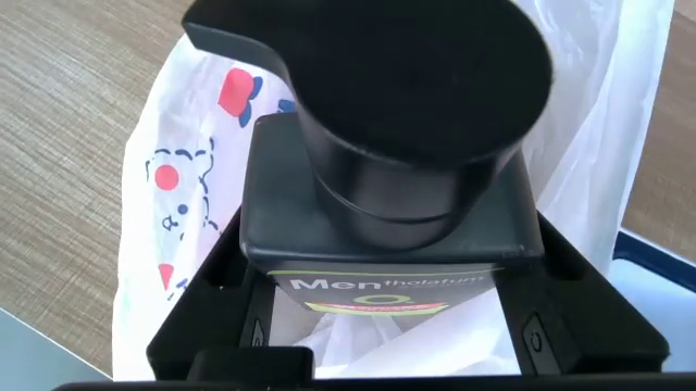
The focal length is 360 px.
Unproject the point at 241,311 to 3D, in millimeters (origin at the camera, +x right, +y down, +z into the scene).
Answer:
(-22, 25, 74)

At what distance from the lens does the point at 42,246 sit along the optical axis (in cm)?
19.6

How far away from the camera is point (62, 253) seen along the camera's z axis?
0.644 feet

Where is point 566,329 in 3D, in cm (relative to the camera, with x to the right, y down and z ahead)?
(4.3, 2.7, 6.9)

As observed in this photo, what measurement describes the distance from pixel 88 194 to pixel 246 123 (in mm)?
110

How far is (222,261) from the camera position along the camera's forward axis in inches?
3.44

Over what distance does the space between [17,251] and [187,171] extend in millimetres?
121

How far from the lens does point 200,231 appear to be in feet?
0.530

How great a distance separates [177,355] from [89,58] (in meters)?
0.247

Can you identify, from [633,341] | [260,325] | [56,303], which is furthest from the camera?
[56,303]

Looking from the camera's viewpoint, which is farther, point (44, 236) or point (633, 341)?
point (44, 236)

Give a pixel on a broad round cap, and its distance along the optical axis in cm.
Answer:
(419, 163), 4.1 cm

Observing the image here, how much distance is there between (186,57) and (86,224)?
118mm

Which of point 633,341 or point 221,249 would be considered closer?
point 633,341

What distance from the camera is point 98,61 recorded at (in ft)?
0.762

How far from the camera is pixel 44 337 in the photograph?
0.605 feet

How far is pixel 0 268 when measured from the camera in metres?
0.190

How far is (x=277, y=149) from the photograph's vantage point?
78mm
